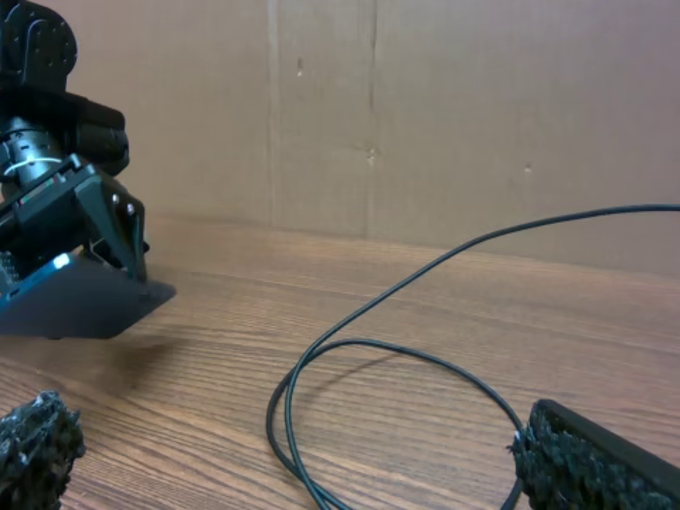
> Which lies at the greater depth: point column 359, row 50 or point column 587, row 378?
point column 359, row 50
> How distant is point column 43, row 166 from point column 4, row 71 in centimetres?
About 7 centimetres.
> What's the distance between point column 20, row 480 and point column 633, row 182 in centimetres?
Close to 62 centimetres.
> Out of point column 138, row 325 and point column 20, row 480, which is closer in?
Point column 20, row 480 is in front.
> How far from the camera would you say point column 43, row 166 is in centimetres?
Its depth is about 33 centimetres.
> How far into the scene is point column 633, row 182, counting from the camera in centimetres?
I'd estimate 54 centimetres.
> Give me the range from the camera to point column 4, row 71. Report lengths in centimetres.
Looks like 32 centimetres.
